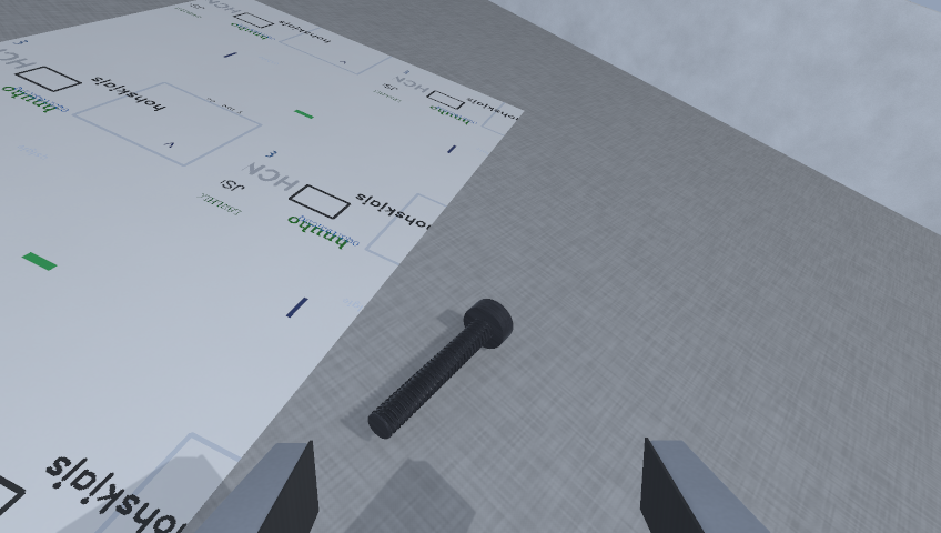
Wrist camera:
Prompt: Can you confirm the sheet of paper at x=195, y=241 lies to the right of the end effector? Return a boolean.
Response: false

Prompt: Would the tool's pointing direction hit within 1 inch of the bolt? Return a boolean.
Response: true

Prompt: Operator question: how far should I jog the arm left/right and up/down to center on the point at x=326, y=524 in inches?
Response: left by 1.4 inches, down by 0.9 inches

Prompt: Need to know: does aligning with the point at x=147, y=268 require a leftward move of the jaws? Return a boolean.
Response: true

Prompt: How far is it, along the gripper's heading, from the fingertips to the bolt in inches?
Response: 1.9 inches

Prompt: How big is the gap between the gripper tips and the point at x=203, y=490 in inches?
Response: 2.6 inches

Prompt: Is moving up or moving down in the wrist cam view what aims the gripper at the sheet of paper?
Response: up

